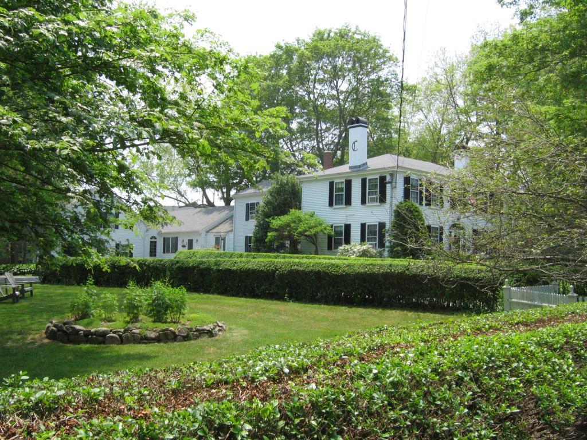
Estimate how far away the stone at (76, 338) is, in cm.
989.1
